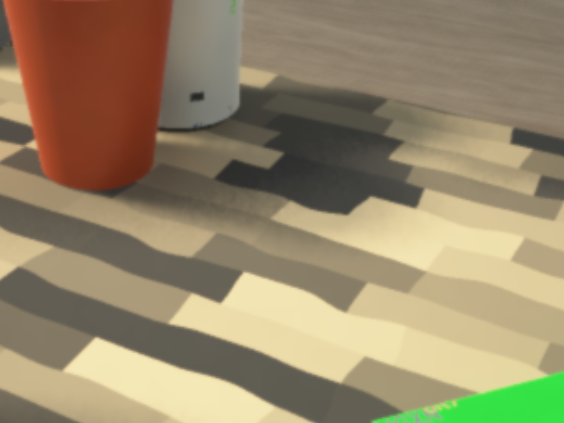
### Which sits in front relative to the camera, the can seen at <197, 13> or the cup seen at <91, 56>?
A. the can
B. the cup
B. the cup

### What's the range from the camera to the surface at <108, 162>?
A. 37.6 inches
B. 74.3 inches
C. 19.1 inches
C. 19.1 inches

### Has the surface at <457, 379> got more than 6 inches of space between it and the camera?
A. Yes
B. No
A. Yes

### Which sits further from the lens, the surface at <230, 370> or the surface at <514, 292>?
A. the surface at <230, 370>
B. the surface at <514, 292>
B. the surface at <514, 292>

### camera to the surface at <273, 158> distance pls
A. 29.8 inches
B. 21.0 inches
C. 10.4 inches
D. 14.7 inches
B. 21.0 inches

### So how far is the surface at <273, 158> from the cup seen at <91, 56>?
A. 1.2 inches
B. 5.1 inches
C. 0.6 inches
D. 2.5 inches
B. 5.1 inches

